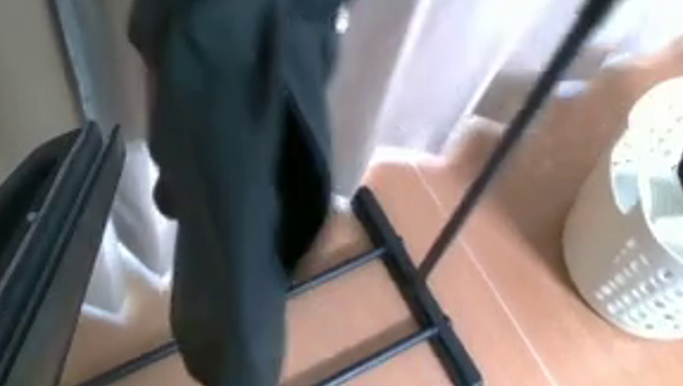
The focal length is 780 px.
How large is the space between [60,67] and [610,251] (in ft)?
2.879

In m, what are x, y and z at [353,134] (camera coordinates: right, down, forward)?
(0.018, -0.094, 1.232)

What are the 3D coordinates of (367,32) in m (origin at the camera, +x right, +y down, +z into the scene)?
(0.034, -0.211, 1.015)

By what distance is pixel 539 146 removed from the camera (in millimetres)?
1557

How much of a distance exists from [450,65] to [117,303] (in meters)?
0.654

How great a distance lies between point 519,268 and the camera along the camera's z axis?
56.14 inches

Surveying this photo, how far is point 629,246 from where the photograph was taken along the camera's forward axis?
117.6 centimetres

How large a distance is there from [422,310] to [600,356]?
331 mm

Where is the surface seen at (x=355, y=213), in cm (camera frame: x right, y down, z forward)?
(2.5, 3.5, 142.0)

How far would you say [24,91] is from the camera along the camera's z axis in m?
0.773

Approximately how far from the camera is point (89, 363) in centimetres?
123.7

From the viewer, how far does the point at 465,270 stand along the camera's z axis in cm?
141.0

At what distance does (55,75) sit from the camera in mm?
760

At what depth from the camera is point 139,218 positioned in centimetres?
105.3

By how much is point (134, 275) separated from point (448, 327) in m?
0.534

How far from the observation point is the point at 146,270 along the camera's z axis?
124.2 cm
